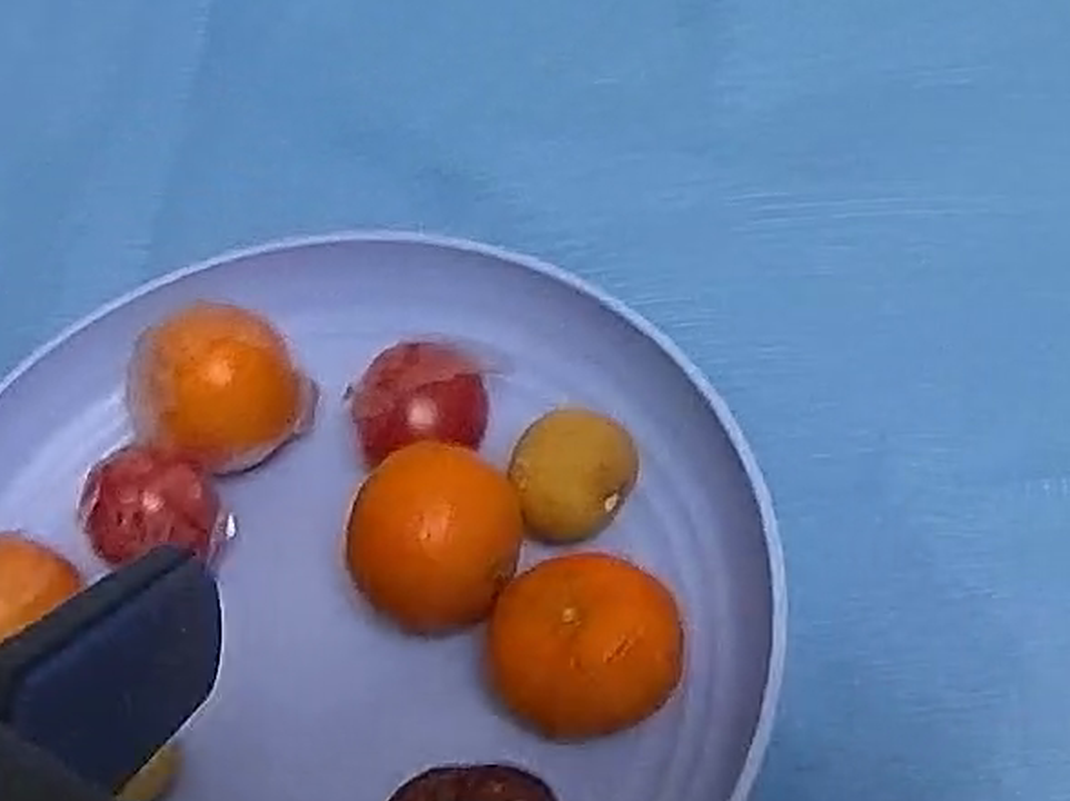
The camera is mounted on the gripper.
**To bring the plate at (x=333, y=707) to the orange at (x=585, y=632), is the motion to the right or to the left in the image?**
right

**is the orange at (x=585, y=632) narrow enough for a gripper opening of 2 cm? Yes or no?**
No

